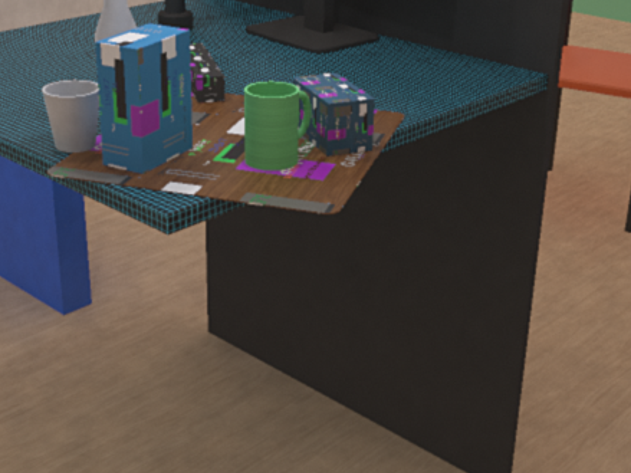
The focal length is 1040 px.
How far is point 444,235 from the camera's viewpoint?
6.633ft

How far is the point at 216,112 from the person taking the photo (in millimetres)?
1531

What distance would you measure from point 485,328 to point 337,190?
0.84m

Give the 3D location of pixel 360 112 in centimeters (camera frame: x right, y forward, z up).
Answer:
(5.9, 136.7, 16.3)

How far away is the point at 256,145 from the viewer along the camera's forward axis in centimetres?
131.6

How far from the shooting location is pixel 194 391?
7.952ft

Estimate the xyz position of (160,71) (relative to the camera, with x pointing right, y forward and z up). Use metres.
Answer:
(-0.194, 1.287, 0.207)

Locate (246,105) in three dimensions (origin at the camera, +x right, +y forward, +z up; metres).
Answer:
(-0.088, 1.309, 0.166)

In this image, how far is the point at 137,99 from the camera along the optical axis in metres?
1.26

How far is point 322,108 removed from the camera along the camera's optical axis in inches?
53.71

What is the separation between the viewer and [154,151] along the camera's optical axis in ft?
4.31

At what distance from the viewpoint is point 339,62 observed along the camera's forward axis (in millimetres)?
1798

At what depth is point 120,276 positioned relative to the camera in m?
2.94

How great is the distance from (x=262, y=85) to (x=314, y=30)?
64.8cm

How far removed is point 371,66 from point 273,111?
0.53m
